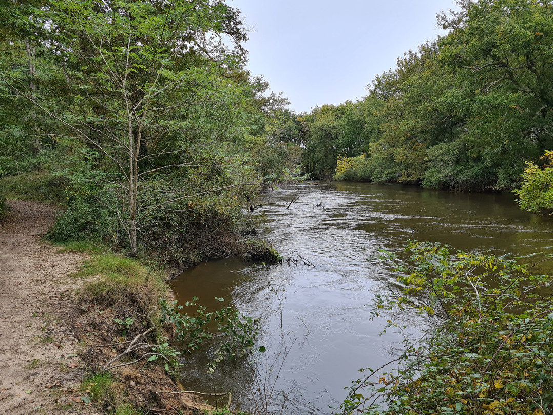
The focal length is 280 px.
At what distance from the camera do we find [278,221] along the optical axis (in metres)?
15.2

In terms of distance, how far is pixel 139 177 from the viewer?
8427 mm

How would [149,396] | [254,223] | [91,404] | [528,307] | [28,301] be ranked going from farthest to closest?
[254,223] > [528,307] > [28,301] > [149,396] > [91,404]

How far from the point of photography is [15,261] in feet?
20.2

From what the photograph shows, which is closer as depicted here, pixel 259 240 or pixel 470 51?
pixel 259 240

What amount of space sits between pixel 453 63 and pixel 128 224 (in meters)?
22.4

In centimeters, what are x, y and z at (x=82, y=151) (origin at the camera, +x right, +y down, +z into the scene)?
(-505, -145, 729)

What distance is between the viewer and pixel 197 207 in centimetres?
818

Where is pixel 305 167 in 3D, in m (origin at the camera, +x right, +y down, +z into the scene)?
(6.28, -8.61, 59.87)

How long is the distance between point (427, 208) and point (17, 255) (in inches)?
763

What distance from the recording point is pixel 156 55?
5070mm

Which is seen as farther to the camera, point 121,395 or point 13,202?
point 13,202

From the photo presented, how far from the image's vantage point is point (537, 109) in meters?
17.8

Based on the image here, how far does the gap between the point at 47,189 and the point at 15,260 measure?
11444 millimetres

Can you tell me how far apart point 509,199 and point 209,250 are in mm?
21318

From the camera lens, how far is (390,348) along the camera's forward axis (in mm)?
4872

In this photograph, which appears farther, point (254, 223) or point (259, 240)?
point (254, 223)

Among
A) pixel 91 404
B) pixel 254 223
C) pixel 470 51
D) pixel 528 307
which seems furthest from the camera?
pixel 470 51

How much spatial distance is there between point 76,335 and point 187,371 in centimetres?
165

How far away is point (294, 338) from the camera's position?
5276 mm

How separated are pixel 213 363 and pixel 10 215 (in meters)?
10.8

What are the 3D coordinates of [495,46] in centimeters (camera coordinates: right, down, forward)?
(1328, -977, 1697)

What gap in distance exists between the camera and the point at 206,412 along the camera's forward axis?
3.00 meters
